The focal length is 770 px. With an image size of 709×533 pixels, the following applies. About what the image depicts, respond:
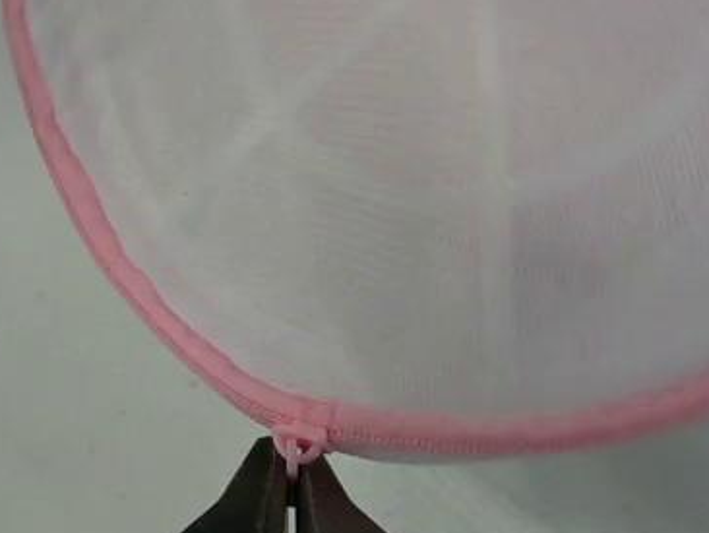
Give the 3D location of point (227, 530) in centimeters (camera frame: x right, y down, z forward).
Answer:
(-1.6, 3.4, 9.4)

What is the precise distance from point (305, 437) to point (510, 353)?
0.09 m

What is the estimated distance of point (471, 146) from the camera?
227 mm

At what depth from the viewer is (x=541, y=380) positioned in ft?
0.67

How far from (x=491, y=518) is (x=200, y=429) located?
110 mm

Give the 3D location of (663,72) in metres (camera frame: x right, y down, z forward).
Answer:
(0.080, -0.050, 0.210)

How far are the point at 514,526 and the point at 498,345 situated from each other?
0.192ft

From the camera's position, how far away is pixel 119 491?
11.40 inches

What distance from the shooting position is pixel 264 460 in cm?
12.7

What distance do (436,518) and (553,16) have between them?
0.15m

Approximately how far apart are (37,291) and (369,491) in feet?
0.55

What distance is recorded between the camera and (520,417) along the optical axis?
204 mm

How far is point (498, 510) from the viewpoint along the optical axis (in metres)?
0.23

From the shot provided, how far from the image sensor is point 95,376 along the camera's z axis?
299 millimetres

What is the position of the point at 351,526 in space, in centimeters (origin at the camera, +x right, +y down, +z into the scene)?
(0.0, 3.4, 9.6)

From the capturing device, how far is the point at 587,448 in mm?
219

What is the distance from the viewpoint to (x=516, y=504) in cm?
22.6

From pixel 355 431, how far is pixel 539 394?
74 mm
